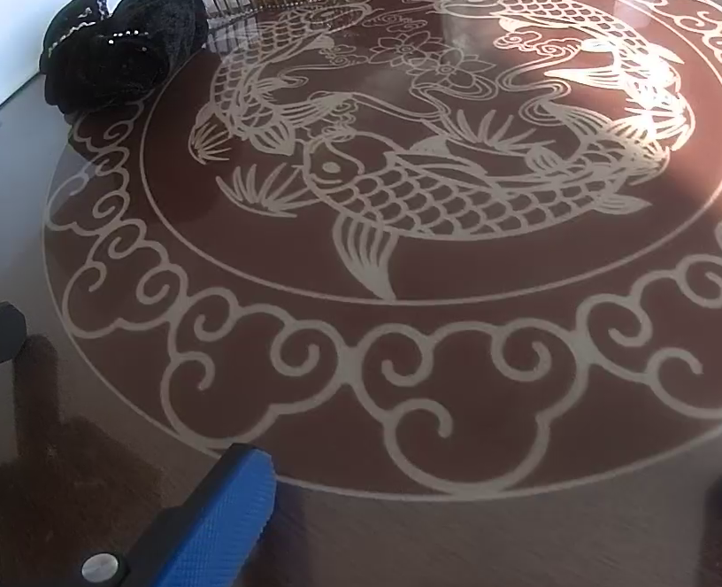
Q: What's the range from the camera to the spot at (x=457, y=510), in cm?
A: Around 10.9 centimetres
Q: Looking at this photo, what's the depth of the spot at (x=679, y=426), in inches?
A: Around 4.2 inches
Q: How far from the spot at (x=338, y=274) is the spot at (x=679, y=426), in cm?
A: Around 9.9 centimetres
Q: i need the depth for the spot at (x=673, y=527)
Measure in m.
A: Around 0.094 metres
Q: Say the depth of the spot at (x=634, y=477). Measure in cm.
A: Around 10.3 centimetres
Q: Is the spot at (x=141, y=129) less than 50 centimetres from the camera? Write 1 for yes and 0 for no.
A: 1
